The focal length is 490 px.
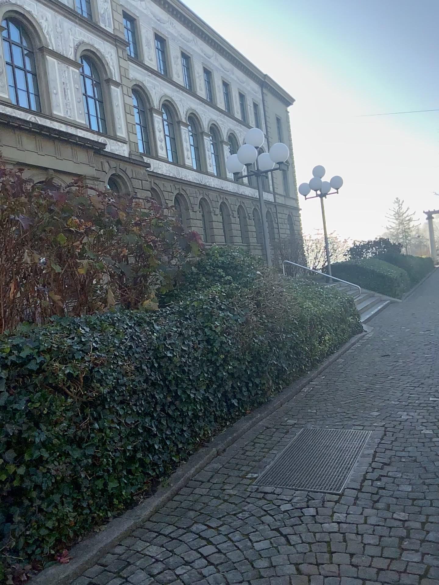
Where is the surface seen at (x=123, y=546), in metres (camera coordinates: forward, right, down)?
(2.87, -0.56, 1.54)

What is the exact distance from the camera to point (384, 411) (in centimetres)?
491

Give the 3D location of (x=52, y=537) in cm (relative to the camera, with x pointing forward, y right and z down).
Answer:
(276, -94, 143)

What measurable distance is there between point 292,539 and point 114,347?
5.84ft

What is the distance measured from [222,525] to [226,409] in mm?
1984

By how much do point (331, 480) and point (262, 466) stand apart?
59cm

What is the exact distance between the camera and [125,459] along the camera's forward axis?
11.3 ft

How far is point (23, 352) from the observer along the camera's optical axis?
9.90 ft

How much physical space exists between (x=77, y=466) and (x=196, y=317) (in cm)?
219

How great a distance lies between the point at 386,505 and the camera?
10.1ft

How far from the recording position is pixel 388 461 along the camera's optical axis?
3727 millimetres

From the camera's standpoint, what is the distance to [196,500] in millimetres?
3387

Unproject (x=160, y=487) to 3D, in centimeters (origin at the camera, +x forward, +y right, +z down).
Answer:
(365, -44, 151)

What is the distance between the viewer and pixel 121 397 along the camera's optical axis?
11.6 feet

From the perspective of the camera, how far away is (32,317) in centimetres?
418

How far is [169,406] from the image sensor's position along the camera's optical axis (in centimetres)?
410
